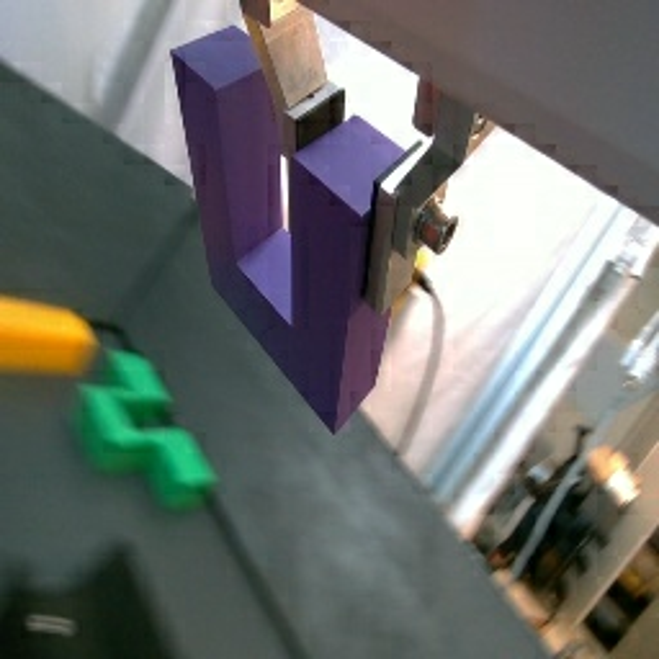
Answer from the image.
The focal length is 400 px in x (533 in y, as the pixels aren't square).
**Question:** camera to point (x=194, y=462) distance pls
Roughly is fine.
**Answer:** 0.44 meters

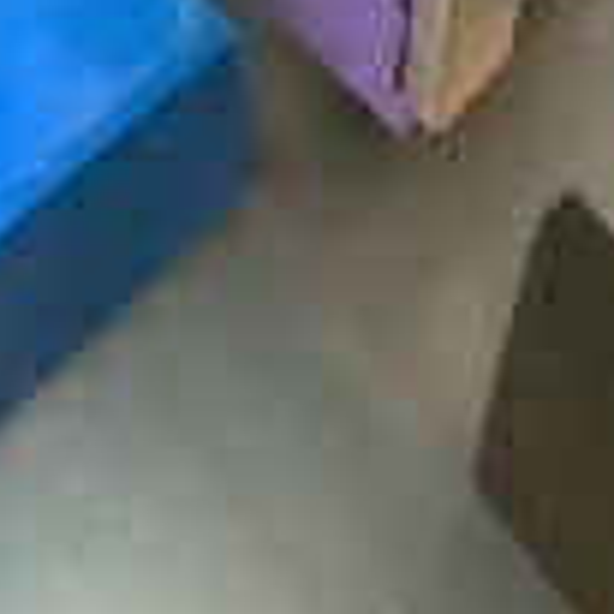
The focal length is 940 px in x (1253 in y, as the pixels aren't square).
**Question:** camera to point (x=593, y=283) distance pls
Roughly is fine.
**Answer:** 0.10 meters

